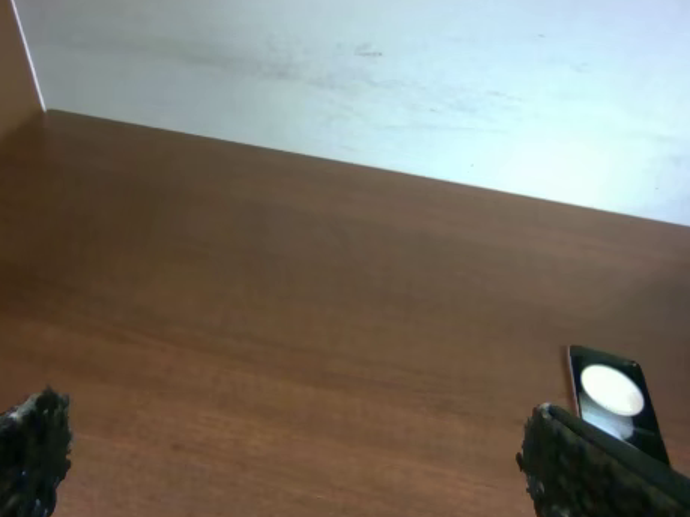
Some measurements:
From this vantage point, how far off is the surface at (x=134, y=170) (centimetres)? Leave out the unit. 66.5
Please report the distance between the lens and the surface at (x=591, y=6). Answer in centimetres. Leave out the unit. 60.5
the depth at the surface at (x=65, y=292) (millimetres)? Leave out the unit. 478
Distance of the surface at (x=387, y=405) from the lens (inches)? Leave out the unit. 17.4
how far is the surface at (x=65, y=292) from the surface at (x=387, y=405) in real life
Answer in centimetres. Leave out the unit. 33.9
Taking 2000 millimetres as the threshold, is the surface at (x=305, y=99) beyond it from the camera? no
